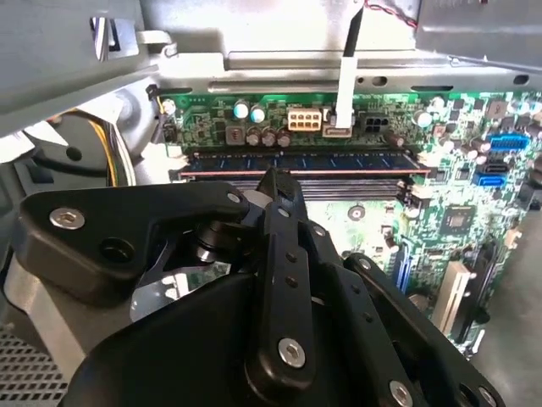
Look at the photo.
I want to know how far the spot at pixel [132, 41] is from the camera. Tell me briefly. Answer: Roughly 7.2 in from the viewpoint.
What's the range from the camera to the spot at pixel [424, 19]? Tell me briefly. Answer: Depth: 7.0 in.
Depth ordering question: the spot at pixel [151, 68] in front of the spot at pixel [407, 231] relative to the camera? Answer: yes
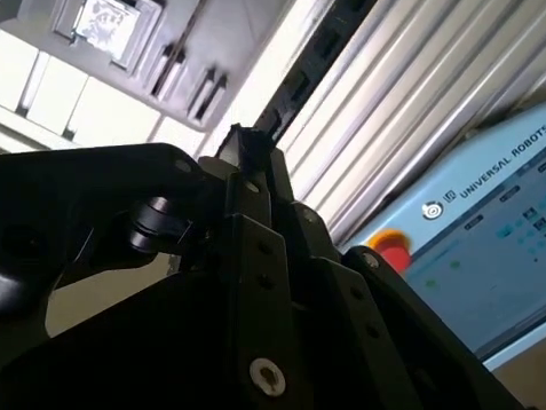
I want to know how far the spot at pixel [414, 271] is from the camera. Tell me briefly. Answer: Roughly 16.5 in from the viewpoint.
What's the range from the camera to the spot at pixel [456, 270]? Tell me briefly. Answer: Depth: 16.7 in.
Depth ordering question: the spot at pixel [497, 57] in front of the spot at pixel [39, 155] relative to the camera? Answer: no
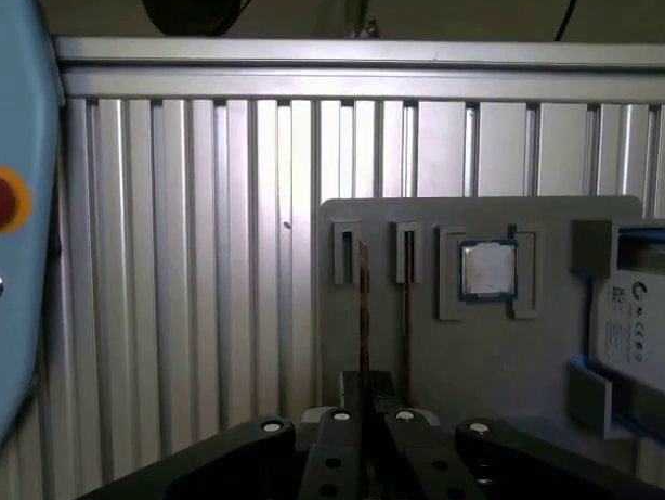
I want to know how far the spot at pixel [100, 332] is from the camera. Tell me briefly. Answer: Roughly 10.8 in from the viewpoint.
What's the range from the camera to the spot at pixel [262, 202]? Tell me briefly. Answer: Depth: 10.7 in.
